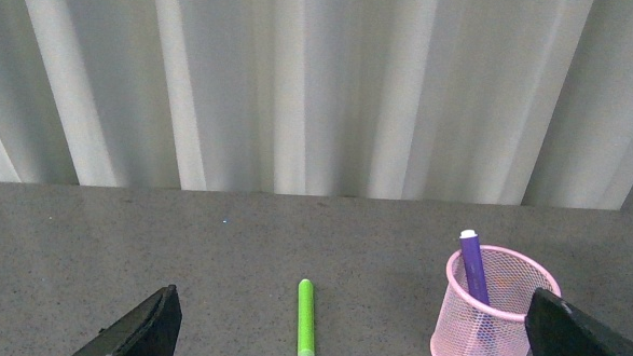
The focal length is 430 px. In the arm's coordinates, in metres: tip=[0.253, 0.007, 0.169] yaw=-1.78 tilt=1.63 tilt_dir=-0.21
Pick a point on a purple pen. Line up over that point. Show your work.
Purple pen: pixel (469, 245)
Going straight down, the gripper lands: below the image
Offset right in the image ≈ 0.134 m
Offset up in the image ≈ 0.240 m
Image right, in the arm's axes = (cos(yaw), sin(yaw)) = (cos(-1.78), sin(-1.78)) = (-0.208, -0.978)
Image up, in the arm's axes = (-sin(yaw), cos(yaw)) = (0.978, -0.208)
Move = offset right · image right + offset up · image up = 0.134 · (-0.208, -0.978) + 0.240 · (0.978, -0.208) = (0.207, -0.181) m
New position = tip + move = (0.253, 0.007) + (0.207, -0.181) = (0.460, -0.174) m
Length of the move = √(0.207² + (-0.181)²) = 0.275 m
Lined up already (within 0.02 m)? 0.275 ≥ 0.02, so no
